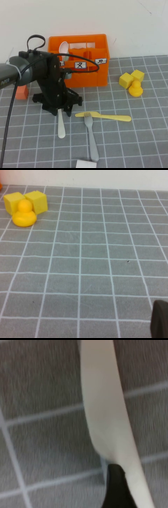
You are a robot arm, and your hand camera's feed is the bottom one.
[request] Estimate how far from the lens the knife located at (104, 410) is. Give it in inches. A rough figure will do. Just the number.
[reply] 5
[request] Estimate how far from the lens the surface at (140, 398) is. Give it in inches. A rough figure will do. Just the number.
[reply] 5
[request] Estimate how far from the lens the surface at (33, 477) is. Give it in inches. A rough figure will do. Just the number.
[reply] 5
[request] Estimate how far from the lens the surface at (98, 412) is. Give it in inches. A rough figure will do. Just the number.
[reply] 5
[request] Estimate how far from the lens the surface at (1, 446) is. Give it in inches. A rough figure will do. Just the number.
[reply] 5
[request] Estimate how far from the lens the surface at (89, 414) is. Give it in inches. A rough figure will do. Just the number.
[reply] 5
